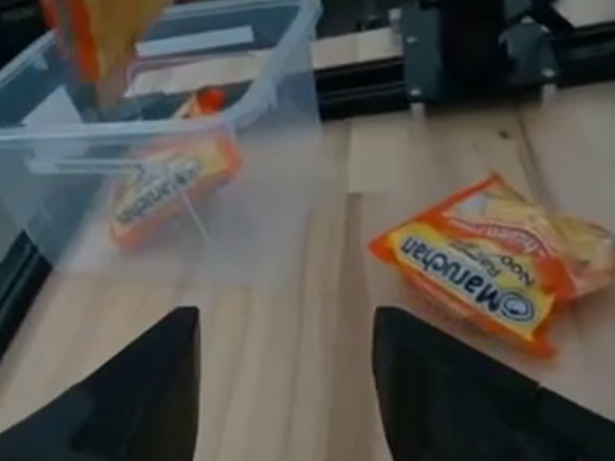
Measured from the camera, is the spot at pixel (491, 391) farther than the spot at pixel (201, 106)? Return JSON.
Answer: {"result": false}
Under 30 inches from the camera, the spot at pixel (133, 218)? Return JSON.
Answer: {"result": true}
Find out if the spot at pixel (230, 98) is farther than 40 inches from the camera
Return JSON.
Answer: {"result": false}
Distance from the spot at pixel (133, 218) to the spot at pixel (491, 391), in inches? Return JSON.
Answer: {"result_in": 14.9}
Which is the closer of the two, the spot at pixel (242, 300) or the spot at pixel (503, 269)? Return JSON.
Answer: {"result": "spot at pixel (503, 269)"}
